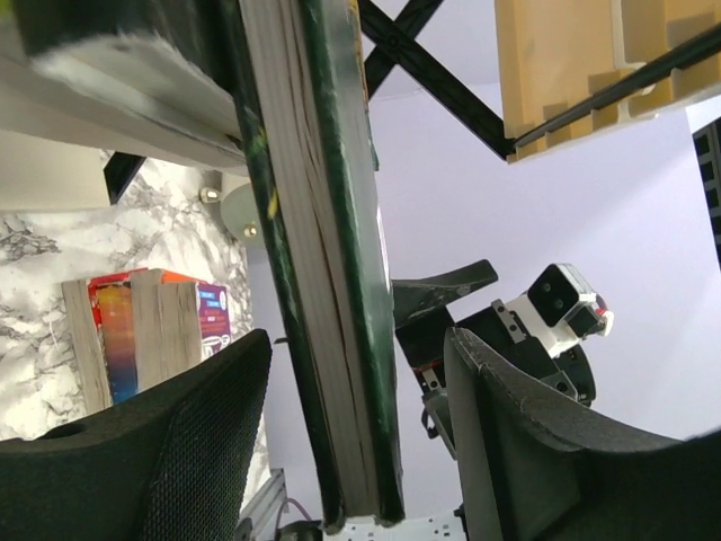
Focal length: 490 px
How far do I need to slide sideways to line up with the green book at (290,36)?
Left 6 mm.
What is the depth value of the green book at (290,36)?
69 mm.
